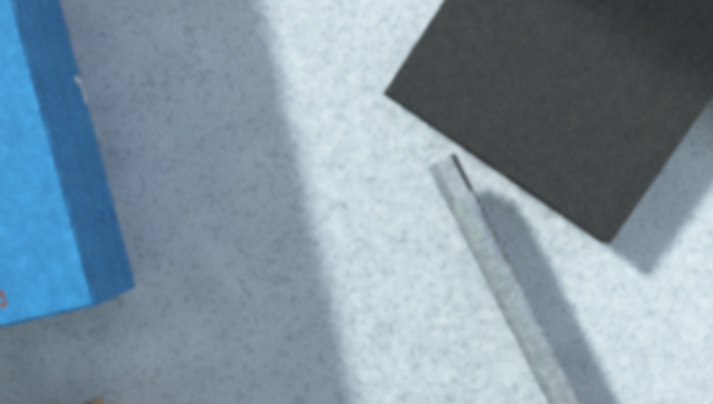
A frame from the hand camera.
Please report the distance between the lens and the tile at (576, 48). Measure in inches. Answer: 8 in.
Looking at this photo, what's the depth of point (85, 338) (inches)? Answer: 8 in.
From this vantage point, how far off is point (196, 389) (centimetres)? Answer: 21 cm.
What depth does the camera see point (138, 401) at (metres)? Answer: 0.21 m.
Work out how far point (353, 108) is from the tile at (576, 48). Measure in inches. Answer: 2 in.
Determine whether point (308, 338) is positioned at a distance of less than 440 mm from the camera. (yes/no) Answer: Yes.
